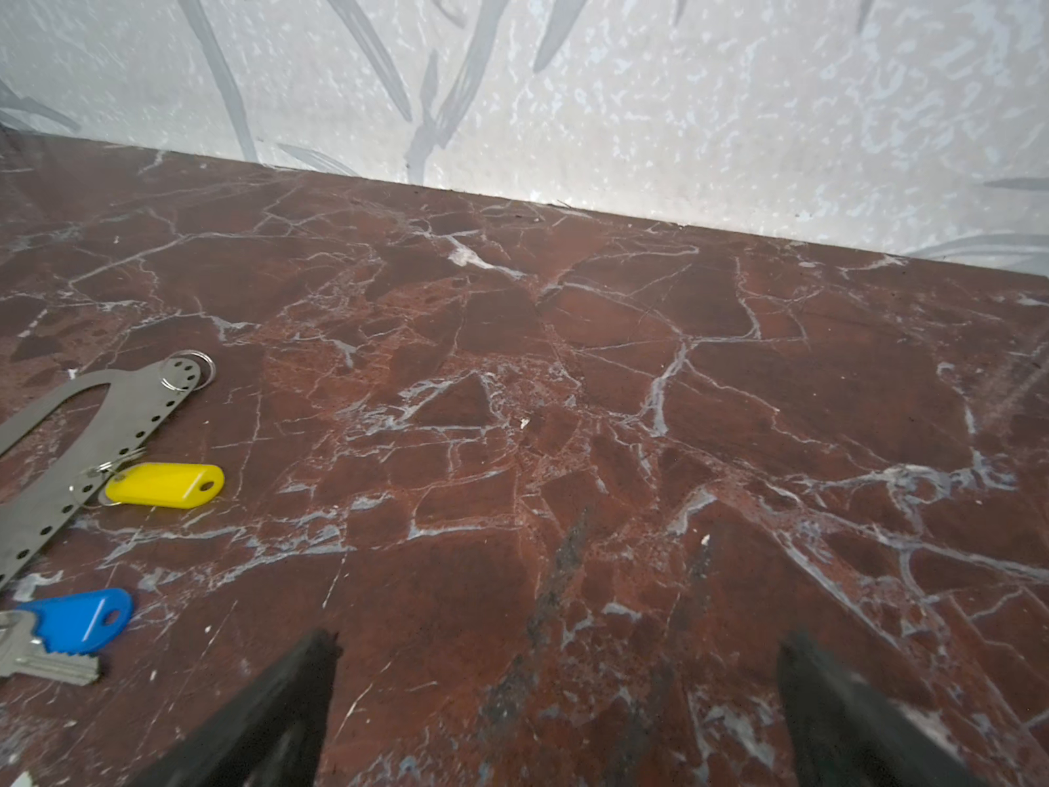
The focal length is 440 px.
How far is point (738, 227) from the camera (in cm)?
41.2
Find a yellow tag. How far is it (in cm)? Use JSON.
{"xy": [166, 484], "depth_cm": 20.3}
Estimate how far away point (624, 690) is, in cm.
15.7
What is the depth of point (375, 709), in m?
0.152
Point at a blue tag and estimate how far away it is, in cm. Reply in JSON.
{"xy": [83, 621], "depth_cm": 16.7}
